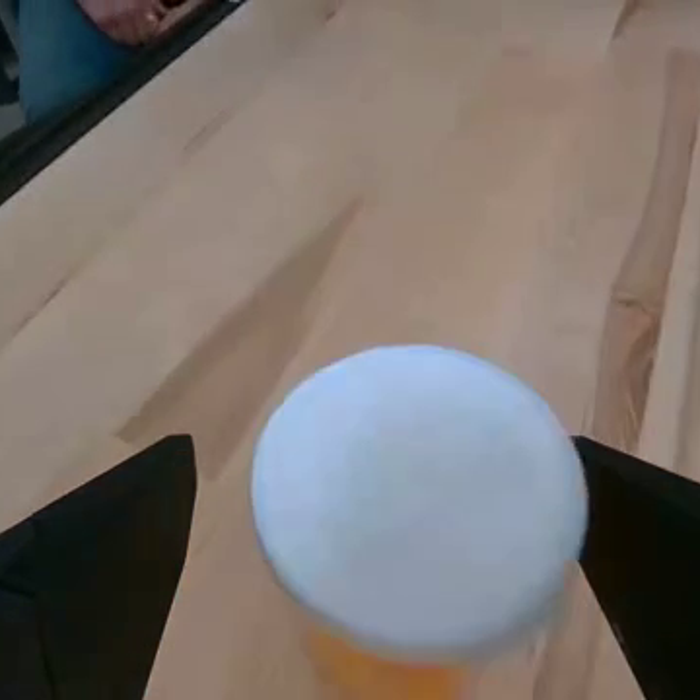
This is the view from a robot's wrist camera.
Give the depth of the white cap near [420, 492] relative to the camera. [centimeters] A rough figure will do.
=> 9
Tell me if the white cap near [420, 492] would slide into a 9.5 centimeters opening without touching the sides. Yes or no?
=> yes
